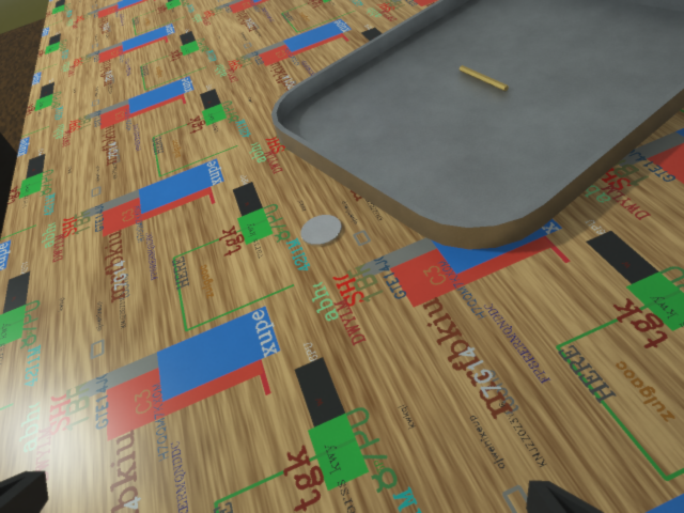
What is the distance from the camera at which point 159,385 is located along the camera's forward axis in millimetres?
255

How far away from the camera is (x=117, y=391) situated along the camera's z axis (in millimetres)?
258

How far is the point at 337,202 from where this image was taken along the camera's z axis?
31.9cm

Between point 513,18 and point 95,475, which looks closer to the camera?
point 95,475

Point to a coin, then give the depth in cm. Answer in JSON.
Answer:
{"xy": [321, 230], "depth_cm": 30.2}

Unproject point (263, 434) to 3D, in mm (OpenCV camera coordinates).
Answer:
(-34, 76, 225)

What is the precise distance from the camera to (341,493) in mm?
201

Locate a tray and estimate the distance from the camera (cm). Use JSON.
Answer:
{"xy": [482, 127], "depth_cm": 33.3}

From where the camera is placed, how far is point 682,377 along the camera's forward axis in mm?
202

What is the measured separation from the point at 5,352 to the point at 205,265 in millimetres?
120

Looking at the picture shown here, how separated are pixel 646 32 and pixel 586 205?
181 millimetres

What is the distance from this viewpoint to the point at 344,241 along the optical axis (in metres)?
0.295

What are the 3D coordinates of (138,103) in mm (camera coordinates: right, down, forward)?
(-185, -139, 476)

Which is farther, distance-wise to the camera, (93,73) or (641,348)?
(93,73)

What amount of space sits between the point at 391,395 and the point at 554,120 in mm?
206

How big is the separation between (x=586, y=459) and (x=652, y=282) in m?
0.091

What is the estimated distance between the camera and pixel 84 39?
62.9 centimetres

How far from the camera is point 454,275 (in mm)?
261

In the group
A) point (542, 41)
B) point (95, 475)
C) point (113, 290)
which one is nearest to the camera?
point (95, 475)
